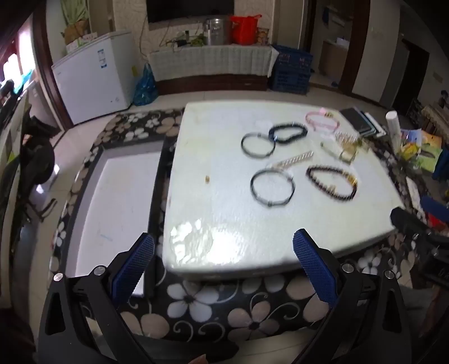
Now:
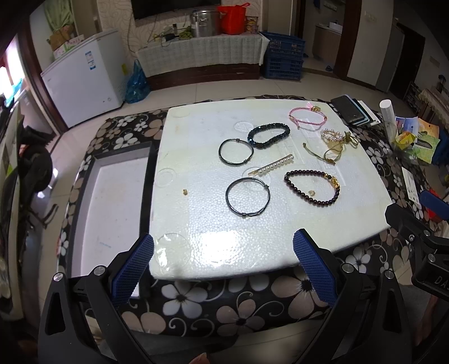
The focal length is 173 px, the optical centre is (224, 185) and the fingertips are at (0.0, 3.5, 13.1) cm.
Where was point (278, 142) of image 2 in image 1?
[297, 140]
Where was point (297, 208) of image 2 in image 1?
[319, 201]
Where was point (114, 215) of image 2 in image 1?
[119, 207]
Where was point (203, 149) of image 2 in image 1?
[225, 141]
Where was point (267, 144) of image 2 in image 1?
[288, 141]
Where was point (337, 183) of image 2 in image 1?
[354, 181]
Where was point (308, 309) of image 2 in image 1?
[323, 312]
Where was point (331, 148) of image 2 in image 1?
[345, 149]
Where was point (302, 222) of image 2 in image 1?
[324, 215]
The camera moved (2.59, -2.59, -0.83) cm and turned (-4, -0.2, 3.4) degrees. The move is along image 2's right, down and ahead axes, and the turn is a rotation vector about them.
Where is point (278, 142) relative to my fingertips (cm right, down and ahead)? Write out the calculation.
In image 1: (297, 140)
Lens distortion: too large to triangulate
Depth ≈ 23.1 cm
Right of the camera ≈ 7.6 cm
Down from the camera ≈ -6.1 cm
From the fingertips = (right, down, depth) − fingertips = (7.6, -6.1, 23.1) − (0.0, 3.5, 13.1) = (7.6, -9.6, 10.0) cm
Is that point where the fingertips would close? no
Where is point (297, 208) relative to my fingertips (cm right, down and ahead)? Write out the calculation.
In image 1: (319, 201)
Lens distortion: significant, but it mostly cancels in the depth
Corrected for the turn = (319, 201) rotated by (4, 0.2, -3.4) degrees = (320, 183)
Shift in y = 183 − 208 = -25 px
Pixels from centre = 183 − 185 = -2 px
Depth = (focal length × move down − pixels from centre × move ahead) ÷ shift = (173 × (-2.59) − (-2) × (-0.83)) ÷ (-25) = (-448.07 − 1.66) ÷ (-25) = -449.73 ÷ (-25) = 18.0 cm
Right of the camera ≈ 8.1 cm
Down from the camera ≈ 2.6 cm
From the fingertips = (right, down, depth) − fingertips = (8.1, 2.6, 18.0) − (0.0, 3.5, 13.1) = (8.1, -0.9, 4.9) cm
Is that point where the fingertips would close? no
